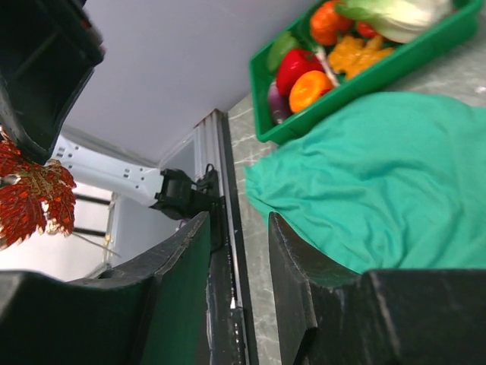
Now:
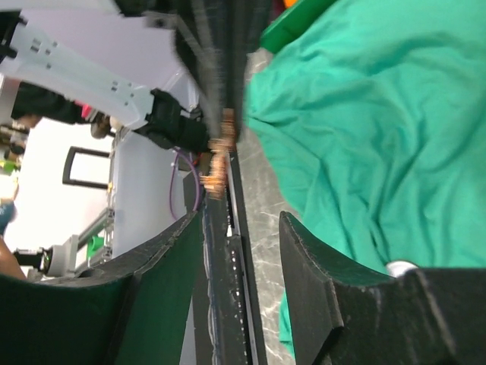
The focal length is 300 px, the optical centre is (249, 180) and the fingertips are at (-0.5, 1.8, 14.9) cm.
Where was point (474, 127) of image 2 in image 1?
[447, 243]
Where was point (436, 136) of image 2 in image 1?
[417, 245]
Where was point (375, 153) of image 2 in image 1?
[367, 252]
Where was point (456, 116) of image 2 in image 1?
[432, 232]
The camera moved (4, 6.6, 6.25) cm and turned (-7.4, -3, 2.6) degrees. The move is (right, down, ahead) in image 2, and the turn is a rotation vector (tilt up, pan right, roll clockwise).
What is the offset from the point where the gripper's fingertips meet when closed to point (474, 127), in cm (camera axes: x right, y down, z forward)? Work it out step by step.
In image 1: (447, 243)
Lens distortion: small
Corrected for the turn = (447, 243) rotated by (7.4, 3, -2.6) degrees = (469, 195)
Disparity in y = 195 - 127 = 68 px
Pixels from centre = 195 - 180 = 15 px
Depth = (focal length * move down - pixels from centre * move ahead) / disparity = (300 * 6.6 - 15 * 6.25) / 68 = (1980 - 93.75) / 68 = 1886.25 / 68 = 27.7 cm
Right of the camera ~ 21.2 cm
Down from the camera ~ -5.0 cm
From the fingertips = (right, down, depth) - fingertips = (21.2, -5.0, 27.7) - (-0.5, 1.8, 14.9) = (21.7, -6.8, 12.8) cm
Between the fingers? no
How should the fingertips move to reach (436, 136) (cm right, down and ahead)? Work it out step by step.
In image 1: (417, 245)
Lens distortion: small
Corrected for the turn = (417, 245) rotated by (7.4, 3, -2.6) degrees = (437, 199)
Disparity in y = 199 - 136 = 63 px
Pixels from centre = 199 - 180 = 19 px
Depth = (focal length * move down - pixels from centre * move ahead) / disparity = (300 * 6.6 - 19 * 6.25) / 63 = (1980 - 118.75) / 63 = 1861.25 / 63 = 29.5 cm
Right of the camera ~ 18.7 cm
Down from the camera ~ -4.4 cm
From the fingertips = (right, down, depth) - fingertips = (18.7, -4.4, 29.5) - (-0.5, 1.8, 14.9) = (19.2, -6.2, 14.6) cm
Between the fingers? no
